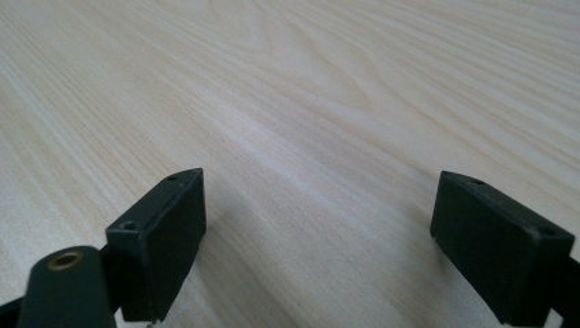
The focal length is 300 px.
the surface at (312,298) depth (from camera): 9.3 centimeters
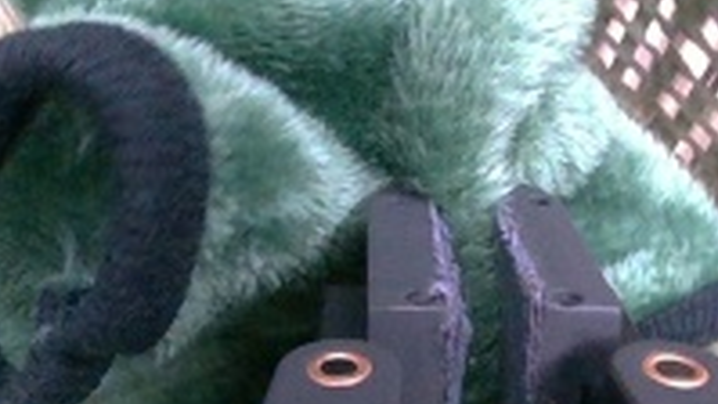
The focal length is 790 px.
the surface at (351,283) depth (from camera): 10.5 centimeters
